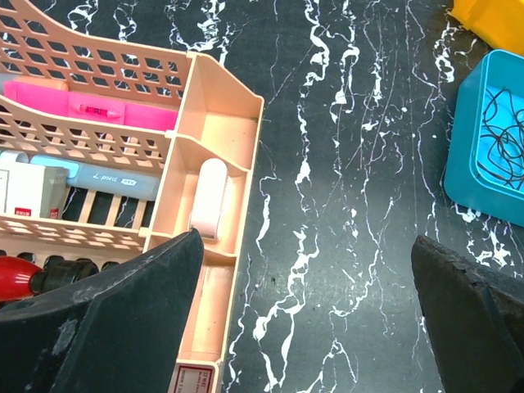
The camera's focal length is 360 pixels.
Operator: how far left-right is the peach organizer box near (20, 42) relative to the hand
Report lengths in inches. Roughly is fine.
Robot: 10 to the left
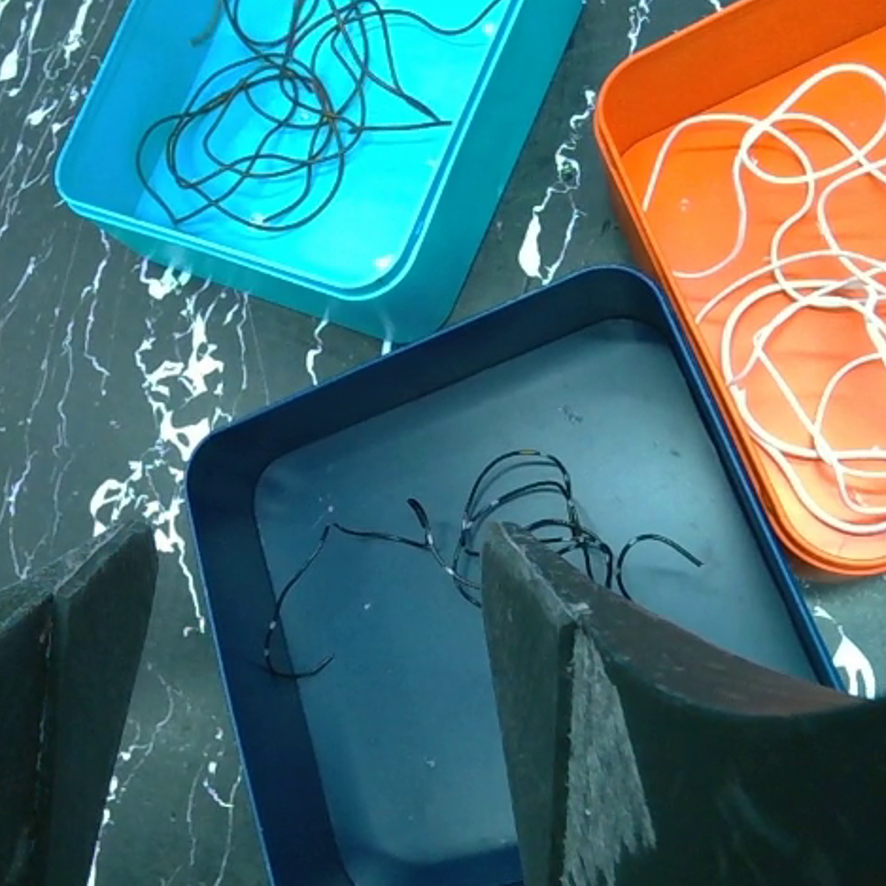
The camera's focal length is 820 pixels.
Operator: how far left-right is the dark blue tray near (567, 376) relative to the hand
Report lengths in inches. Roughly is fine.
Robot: 4 to the right
